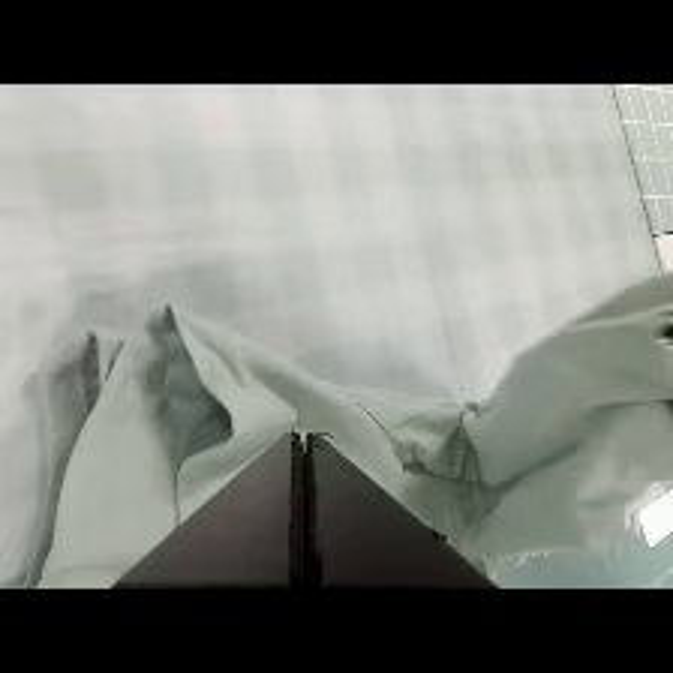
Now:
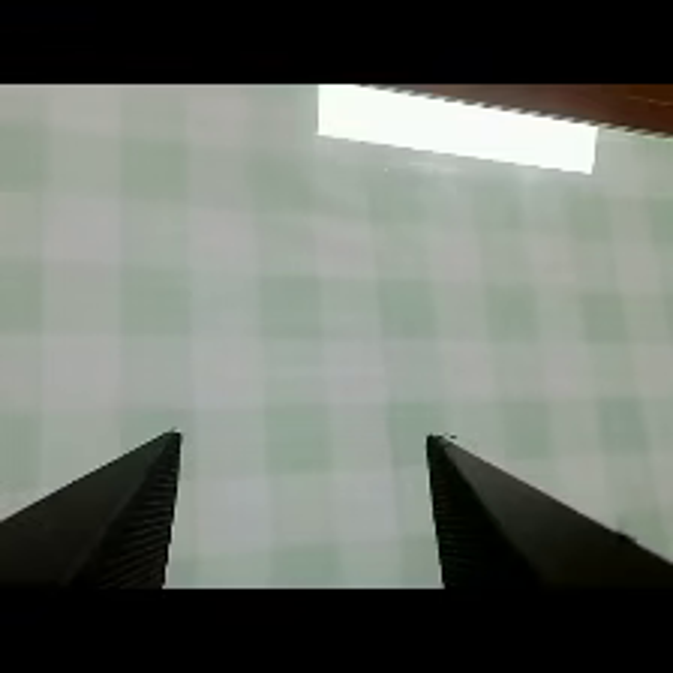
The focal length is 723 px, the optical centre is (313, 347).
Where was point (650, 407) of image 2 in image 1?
[327, 258]
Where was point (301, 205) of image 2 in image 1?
out of view
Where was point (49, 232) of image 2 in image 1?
out of view
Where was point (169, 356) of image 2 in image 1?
out of view
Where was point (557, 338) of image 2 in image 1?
[234, 201]
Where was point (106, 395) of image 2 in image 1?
out of view
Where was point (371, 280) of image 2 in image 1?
[27, 157]
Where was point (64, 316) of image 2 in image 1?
out of view
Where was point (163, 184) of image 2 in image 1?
out of view
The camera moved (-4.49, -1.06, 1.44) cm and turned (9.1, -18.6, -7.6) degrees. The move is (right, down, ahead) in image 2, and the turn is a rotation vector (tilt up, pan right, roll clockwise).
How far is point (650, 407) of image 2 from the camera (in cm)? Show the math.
Match in image 1: (327, 258)
Lens distortion: small
With the camera's turn undone = (327, 258) rotated by (-9.1, 18.6, 7.6) degrees = (576, 391)
Shift in x = 576 - 650 = -74 px
Pixels from centre = 576 - 313 = 263 px
Depth = (focal length * move right - pixels from centre * move ahead) / shift = (723 * (-4.49) - 263 * 1.44) / (-74) = (-3246.27 - 378.72) / (-74) = -3624.99 / (-74) = 49.0 cm
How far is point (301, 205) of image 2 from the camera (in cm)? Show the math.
Match in image 1: out of view, so can't triangulate
Depth by eye ≈ 43.3 cm
